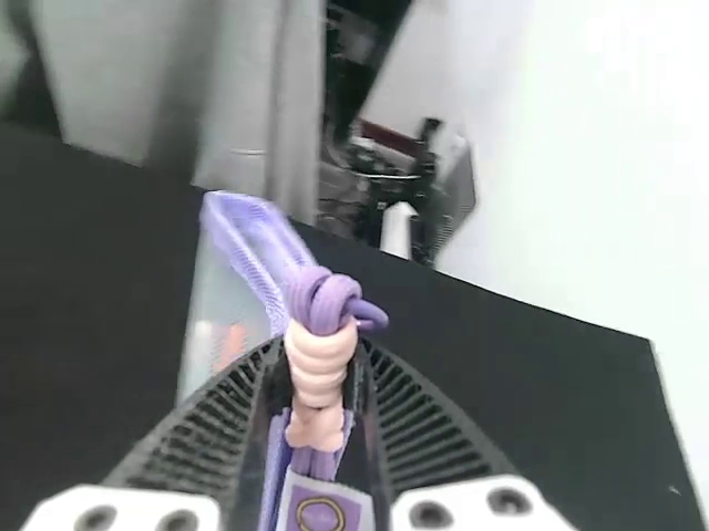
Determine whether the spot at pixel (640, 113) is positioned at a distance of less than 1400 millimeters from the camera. Yes
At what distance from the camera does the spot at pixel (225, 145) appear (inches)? 28.5
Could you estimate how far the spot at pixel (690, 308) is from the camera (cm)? 59.1
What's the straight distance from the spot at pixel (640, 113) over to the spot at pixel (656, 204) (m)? 0.170
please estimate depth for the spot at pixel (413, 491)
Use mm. 84
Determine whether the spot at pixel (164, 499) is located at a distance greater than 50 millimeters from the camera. Yes
